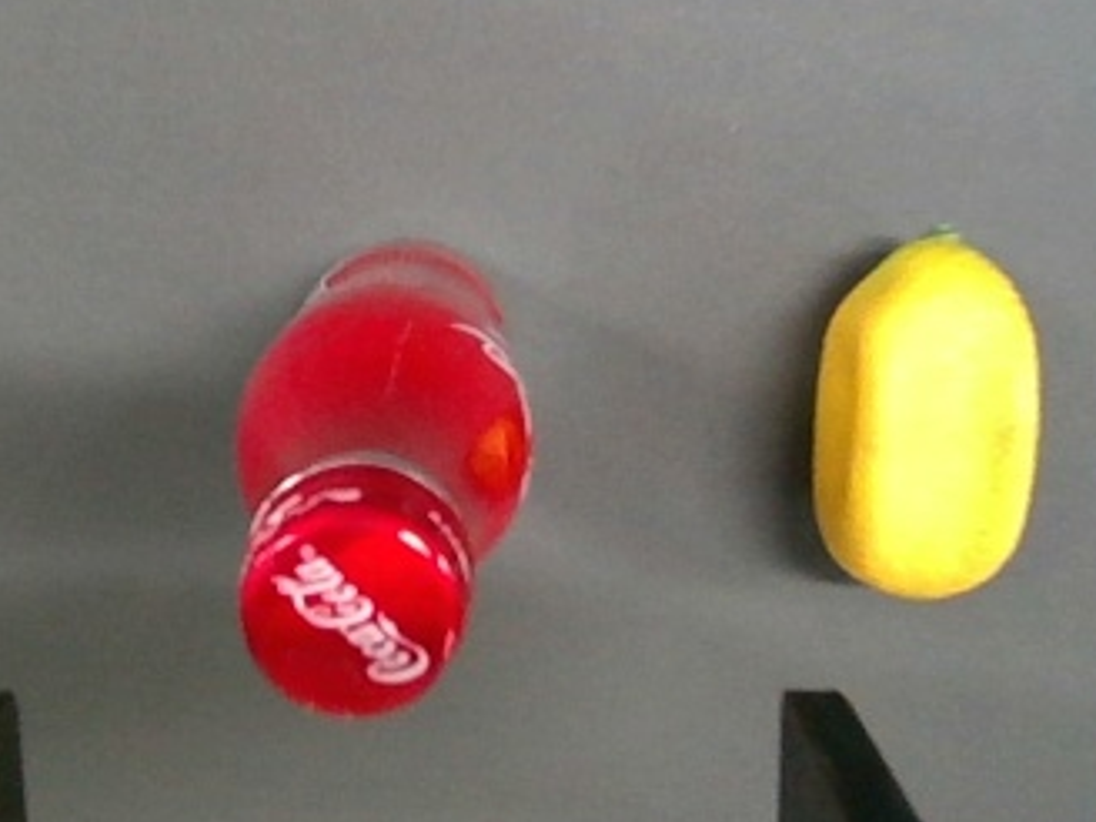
From where the camera sits, is the tiny red plastic coke bottle closer or farther than the yellow lemon?
closer

Compared with 2 centimetres, is the yellow lemon narrower? (Y/N)
N

Horizontally in the photo, is the path from the tiny red plastic coke bottle to the yellow lemon to the right or to the left?
right

